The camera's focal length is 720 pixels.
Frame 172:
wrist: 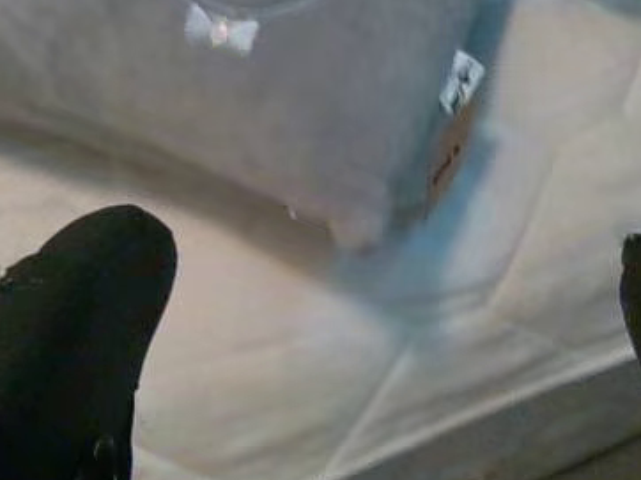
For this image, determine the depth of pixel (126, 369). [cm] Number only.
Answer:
8.4
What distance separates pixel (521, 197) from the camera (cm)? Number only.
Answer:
35.5
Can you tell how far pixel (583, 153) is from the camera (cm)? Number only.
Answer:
35.7
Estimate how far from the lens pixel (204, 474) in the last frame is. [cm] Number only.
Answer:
36.3
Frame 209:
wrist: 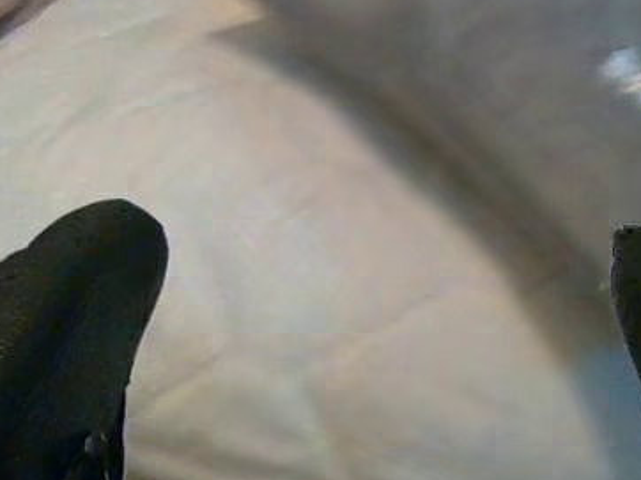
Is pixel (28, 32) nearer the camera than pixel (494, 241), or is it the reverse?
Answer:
pixel (494, 241)
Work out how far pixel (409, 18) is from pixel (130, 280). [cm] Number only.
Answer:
26.6
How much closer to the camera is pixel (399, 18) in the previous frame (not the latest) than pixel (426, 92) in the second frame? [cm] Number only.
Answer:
6.1
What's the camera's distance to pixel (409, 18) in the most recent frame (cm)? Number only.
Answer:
32.4
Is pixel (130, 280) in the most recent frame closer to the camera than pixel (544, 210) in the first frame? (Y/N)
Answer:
Y
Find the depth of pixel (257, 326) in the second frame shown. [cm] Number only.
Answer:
36.4
